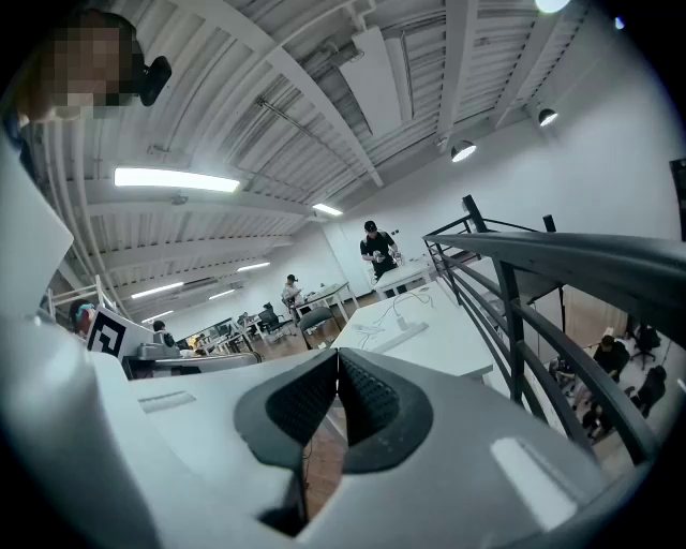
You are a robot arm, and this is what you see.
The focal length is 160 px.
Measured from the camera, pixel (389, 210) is 3.9 metres away.
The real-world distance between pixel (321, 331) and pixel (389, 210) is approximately 3.4 metres.
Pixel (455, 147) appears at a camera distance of 1.9 metres.
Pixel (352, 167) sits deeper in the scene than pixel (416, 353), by 2.6 metres.
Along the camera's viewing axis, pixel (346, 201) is 4.3 metres out.
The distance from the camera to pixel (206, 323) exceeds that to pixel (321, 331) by 0.7 metres.
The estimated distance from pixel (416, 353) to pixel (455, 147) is 3.2 metres.
